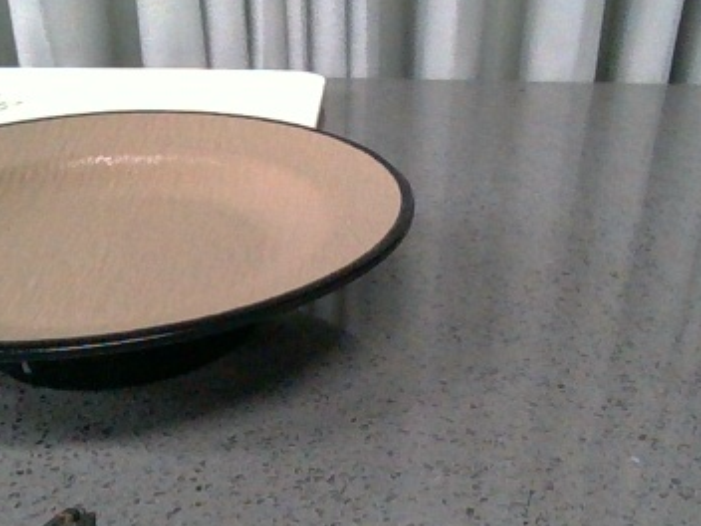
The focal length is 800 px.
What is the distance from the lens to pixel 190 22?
0.71 m

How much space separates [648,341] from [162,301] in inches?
7.07

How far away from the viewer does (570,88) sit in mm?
710

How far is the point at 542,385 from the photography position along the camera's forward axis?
0.27 meters

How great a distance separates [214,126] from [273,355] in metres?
0.14

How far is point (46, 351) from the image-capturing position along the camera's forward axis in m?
0.20

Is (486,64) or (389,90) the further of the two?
(486,64)

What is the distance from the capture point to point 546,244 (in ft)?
1.26

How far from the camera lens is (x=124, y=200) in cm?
35.4

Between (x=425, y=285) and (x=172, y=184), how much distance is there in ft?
0.40

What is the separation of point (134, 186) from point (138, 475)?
0.17 meters

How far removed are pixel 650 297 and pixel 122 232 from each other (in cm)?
22.2

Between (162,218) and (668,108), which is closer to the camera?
(162,218)

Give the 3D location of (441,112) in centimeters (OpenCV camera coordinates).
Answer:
(6.9, -11.4, 62.6)

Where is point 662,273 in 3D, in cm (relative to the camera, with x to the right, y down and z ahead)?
(13.8, 0.5, 35.5)

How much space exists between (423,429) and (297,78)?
471 mm

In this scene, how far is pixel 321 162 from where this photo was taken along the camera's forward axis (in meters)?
0.34

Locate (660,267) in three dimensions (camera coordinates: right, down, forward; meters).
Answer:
(0.140, 0.003, 0.362)

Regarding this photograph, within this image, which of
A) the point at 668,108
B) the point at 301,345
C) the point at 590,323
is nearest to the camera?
the point at 301,345

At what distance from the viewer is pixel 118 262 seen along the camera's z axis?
315 millimetres

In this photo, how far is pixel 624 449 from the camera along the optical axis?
0.23m

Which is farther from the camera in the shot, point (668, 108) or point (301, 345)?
point (668, 108)

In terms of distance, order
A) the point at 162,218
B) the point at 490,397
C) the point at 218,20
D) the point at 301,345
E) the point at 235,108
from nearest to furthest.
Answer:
the point at 490,397 < the point at 301,345 < the point at 162,218 < the point at 235,108 < the point at 218,20
